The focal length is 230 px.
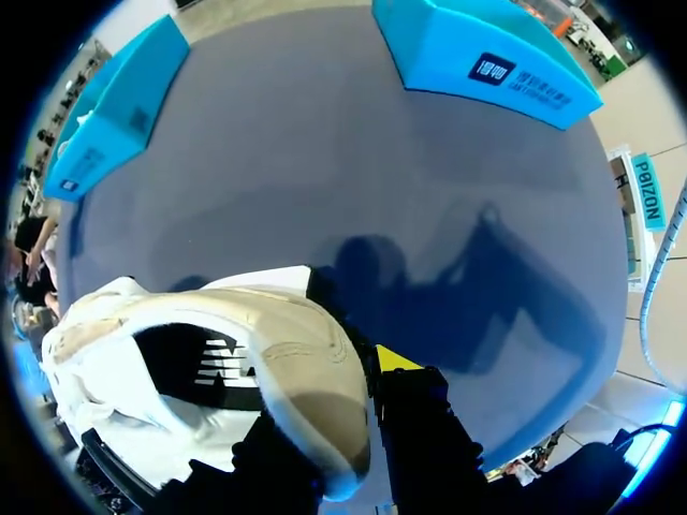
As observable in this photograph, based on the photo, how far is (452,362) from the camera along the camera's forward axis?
22.7cm

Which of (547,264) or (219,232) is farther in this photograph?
(547,264)

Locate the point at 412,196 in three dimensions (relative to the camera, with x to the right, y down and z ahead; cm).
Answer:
(5.8, -7.1, 22.7)

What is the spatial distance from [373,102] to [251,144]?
155mm

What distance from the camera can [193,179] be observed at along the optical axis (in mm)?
210

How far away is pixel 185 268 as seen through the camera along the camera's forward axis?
8.19 inches

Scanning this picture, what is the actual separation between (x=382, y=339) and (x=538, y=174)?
12.98 inches

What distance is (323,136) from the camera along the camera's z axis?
0.222m

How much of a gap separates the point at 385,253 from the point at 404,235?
0.027m

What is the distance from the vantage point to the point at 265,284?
0.116 metres

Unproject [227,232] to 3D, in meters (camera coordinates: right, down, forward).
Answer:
(-0.142, -0.034, 0.213)

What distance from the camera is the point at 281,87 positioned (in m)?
0.220

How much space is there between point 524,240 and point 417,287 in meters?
0.167

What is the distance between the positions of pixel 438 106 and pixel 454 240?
18.4 centimetres

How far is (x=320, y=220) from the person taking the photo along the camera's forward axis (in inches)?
8.66

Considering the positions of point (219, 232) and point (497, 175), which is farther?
point (497, 175)

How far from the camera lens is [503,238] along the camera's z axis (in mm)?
234

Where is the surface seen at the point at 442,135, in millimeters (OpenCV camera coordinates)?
(104, -158, 232)

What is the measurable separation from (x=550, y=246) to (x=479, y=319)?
0.166 meters

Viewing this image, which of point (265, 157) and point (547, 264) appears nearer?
point (265, 157)

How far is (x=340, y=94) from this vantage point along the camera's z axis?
22.5 centimetres
